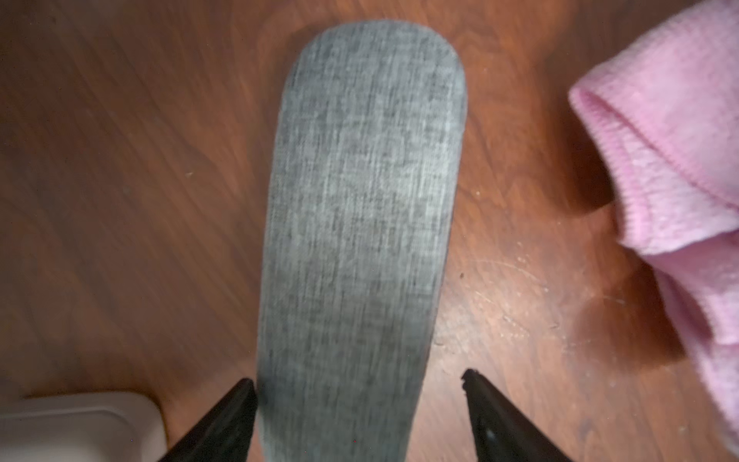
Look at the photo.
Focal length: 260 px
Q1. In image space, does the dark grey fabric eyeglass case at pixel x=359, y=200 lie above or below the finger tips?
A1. above

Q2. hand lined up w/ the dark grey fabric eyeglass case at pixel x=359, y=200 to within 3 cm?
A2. no

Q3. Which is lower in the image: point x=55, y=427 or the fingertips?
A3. point x=55, y=427

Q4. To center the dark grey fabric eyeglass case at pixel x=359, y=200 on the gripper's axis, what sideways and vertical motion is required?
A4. 0.2 cm to the left and 6.2 cm up

